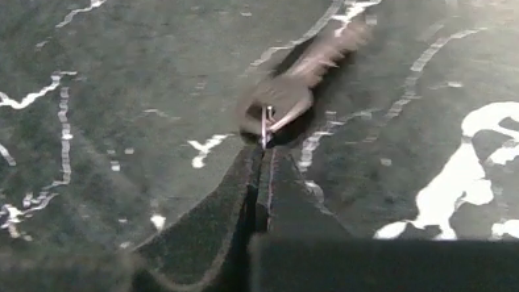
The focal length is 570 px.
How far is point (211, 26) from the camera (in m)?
0.191
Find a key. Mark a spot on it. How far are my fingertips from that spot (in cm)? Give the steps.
Where the fingertips would meet: at (263, 158), depth ≈ 14.9 cm
Key: at (278, 99), depth ≈ 19.0 cm
Forward = object depth − fingertip depth = 19.0 − 14.9 = 4.1 cm
Right of the fingertips ≈ 0.3 cm
Down from the fingertips ≈ -1.5 cm
Total distance = √(forward² + right² + down²) = √(4.1² + 0.3² + (-1.5)²) = 4.4 cm
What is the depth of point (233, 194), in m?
0.106
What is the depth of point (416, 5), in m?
0.177
